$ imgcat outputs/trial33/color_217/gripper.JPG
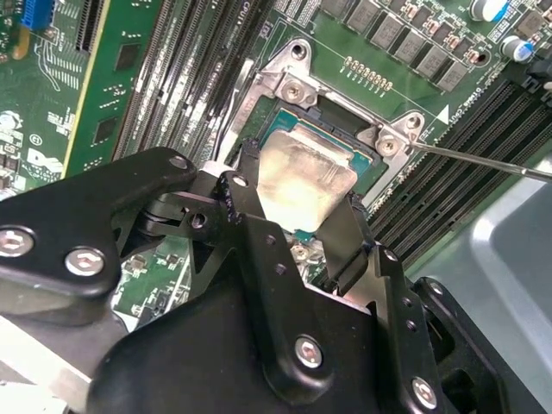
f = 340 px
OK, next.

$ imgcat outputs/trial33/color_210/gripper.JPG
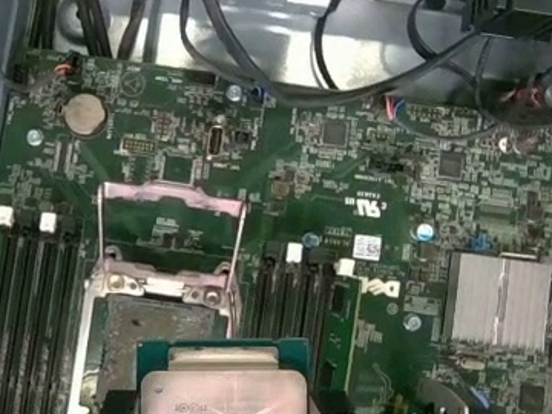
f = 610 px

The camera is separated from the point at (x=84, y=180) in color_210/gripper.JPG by 289 mm.
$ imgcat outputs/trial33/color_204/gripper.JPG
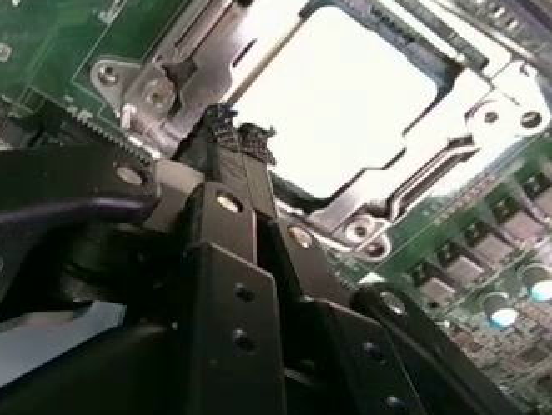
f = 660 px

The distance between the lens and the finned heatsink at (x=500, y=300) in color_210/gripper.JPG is 302 mm.
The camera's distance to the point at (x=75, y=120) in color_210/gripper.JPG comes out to 283 mm.
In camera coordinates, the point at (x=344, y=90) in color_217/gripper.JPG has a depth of 135 mm.
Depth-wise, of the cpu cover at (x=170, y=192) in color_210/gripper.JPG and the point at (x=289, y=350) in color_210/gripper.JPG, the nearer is the point at (x=289, y=350) in color_210/gripper.JPG.
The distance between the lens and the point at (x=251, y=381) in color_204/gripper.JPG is 77 mm.
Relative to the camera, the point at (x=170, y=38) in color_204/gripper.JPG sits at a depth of 156 mm.
